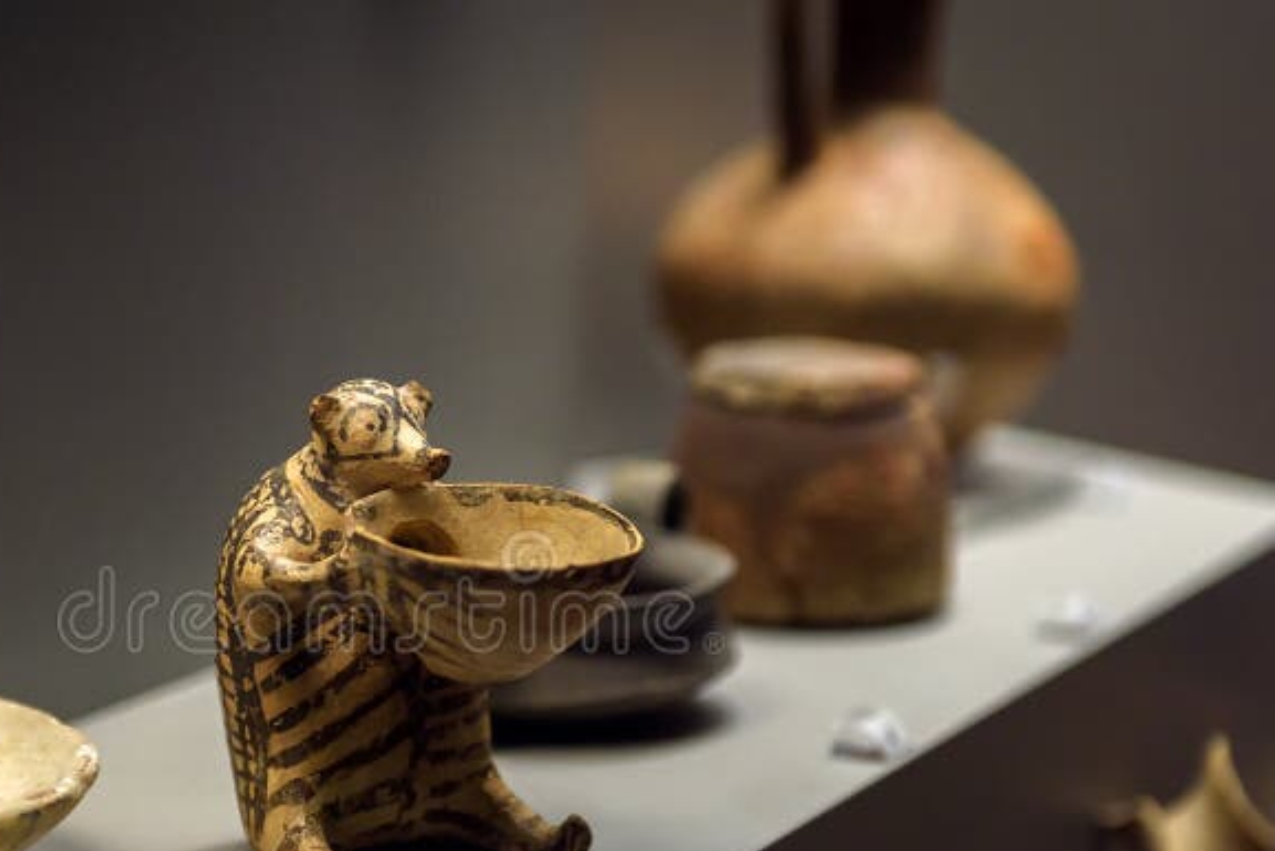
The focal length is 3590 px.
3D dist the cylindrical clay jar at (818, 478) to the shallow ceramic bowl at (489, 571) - 0.306 m
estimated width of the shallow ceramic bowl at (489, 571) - 0.055 m
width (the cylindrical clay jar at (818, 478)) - 0.087 m
